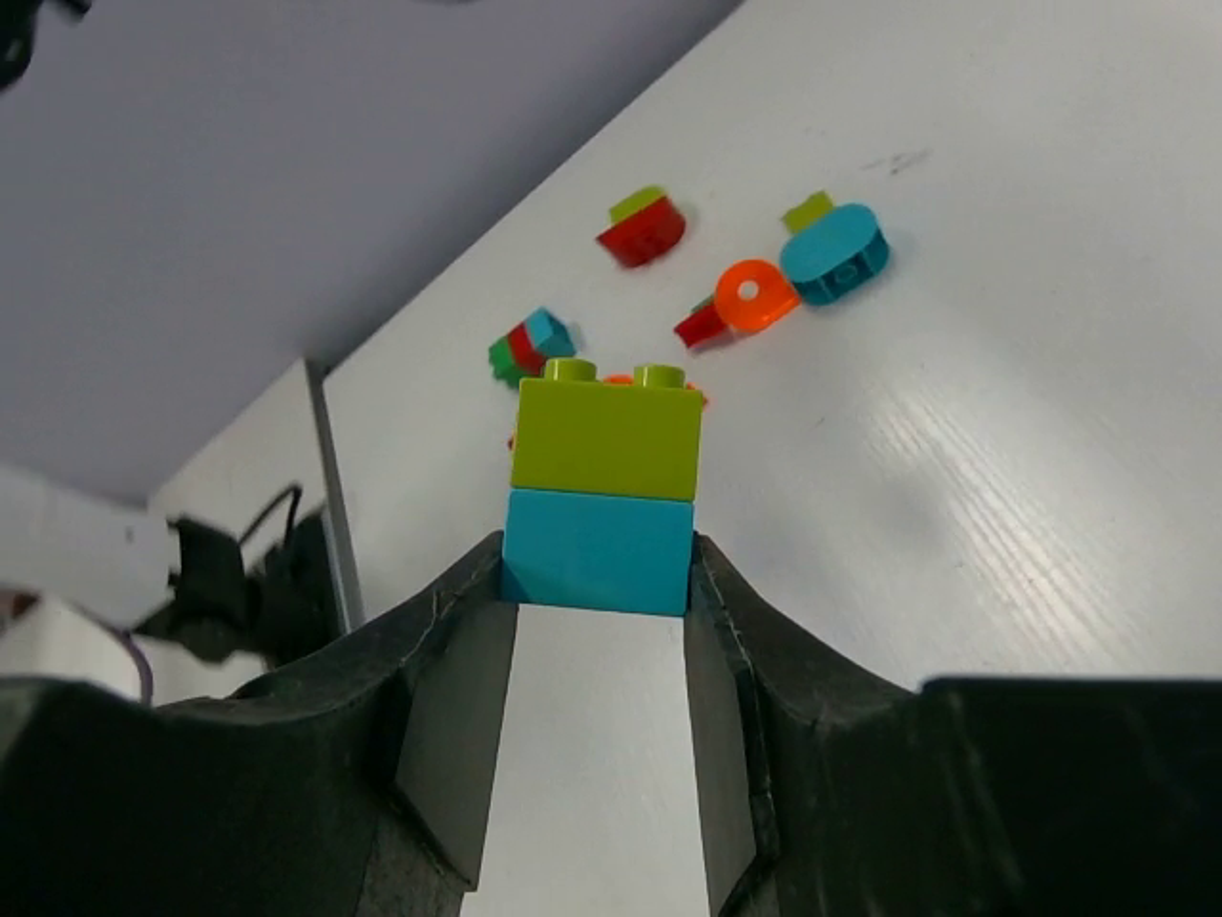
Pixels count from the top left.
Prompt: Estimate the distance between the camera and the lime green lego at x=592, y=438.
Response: 12.6 cm

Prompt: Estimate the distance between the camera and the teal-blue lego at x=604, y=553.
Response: 12.3 cm

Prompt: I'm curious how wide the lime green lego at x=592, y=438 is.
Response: 1.9 cm

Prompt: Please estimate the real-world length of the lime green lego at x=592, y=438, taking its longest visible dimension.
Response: 3.0 cm

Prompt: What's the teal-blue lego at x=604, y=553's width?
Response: 1.9 cm

